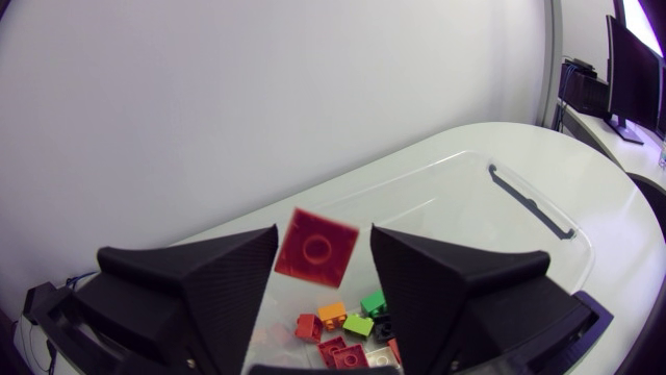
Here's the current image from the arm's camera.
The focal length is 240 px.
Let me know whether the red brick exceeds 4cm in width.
No
